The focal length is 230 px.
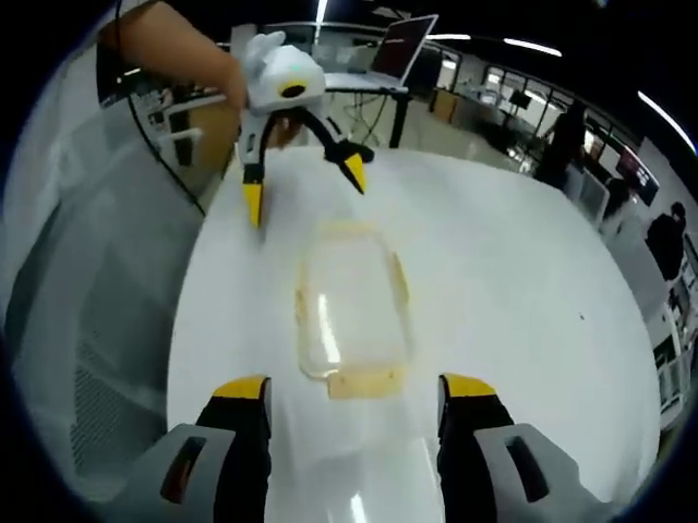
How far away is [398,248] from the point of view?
11.34 inches

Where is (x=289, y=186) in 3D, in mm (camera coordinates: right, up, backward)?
(-102, 134, -353)

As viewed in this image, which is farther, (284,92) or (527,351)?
(527,351)

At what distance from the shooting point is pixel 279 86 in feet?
0.50

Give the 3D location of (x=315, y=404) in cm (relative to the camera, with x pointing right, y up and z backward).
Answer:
(-3.0, -11.3, -16.6)

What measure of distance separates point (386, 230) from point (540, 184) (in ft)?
2.56

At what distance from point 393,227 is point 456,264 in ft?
0.33

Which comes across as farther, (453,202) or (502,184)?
(502,184)

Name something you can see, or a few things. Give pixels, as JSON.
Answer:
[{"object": "laptop", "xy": [409, 46]}]

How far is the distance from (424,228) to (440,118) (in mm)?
4505

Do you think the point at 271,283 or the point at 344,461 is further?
the point at 271,283

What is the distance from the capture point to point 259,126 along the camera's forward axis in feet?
0.65

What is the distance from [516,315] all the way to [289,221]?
0.33 metres

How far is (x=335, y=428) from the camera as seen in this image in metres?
0.15

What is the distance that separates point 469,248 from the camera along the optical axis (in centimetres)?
30.7

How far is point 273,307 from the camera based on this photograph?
0.22 meters

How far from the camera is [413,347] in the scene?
0.682ft

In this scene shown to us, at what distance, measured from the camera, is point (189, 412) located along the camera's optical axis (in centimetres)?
13.7
